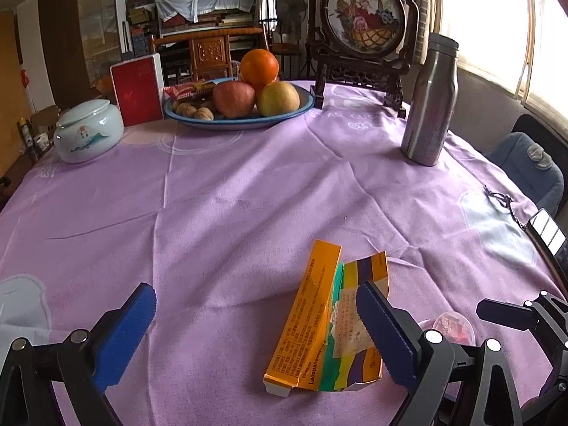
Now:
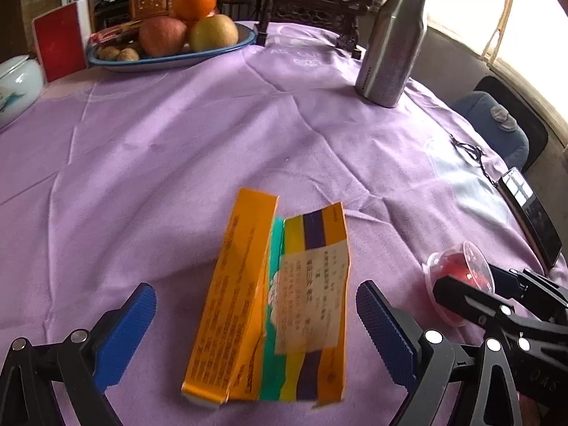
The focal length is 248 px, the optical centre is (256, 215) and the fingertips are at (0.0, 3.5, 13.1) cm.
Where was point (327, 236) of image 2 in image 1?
[374, 275]
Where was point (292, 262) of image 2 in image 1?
[348, 294]
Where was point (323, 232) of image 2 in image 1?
[371, 273]
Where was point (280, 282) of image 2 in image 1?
[339, 308]
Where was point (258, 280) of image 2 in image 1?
[326, 303]
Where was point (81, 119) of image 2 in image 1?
[169, 169]
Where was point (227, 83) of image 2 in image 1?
[294, 148]
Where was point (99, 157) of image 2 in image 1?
[195, 206]
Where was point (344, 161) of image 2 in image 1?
[390, 218]
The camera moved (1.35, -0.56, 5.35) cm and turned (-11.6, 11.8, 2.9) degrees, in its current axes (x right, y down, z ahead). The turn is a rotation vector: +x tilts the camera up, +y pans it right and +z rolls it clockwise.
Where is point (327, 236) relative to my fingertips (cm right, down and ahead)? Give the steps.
Match in image 1: (374, 275)
Lens distortion: too large to triangulate
Depth by eye ≈ 12.3 cm
Right of the camera = (x - centre x) · depth / focal length = (327 - 256) · 12.3 / 248 = 3.5 cm
Down from the camera = (y - centre y) · depth / focal length = (236 - 215) · 12.3 / 248 = 1.0 cm
From the fingertips = (right, down, depth) - fingertips = (3.5, 1.0, 12.3) - (0.0, 3.5, 13.1) = (3.5, -2.5, -0.8) cm
Would closing now pinch that exact spot? no
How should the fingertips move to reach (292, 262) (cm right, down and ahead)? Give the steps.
Match in image 1: (348, 294)
Lens distortion: too large to triangulate
Depth by eye ≈ 12.5 cm
Right of the camera = (x - centre x) · depth / focal length = (292 - 256) · 12.5 / 248 = 1.8 cm
Down from the camera = (y - centre y) · depth / focal length = (262 - 215) · 12.5 / 248 = 2.4 cm
From the fingertips = (right, down, depth) - fingertips = (1.8, 2.4, 12.5) - (0.0, 3.5, 13.1) = (1.8, -1.1, -0.6) cm
Would closing now pinch that exact spot? maybe
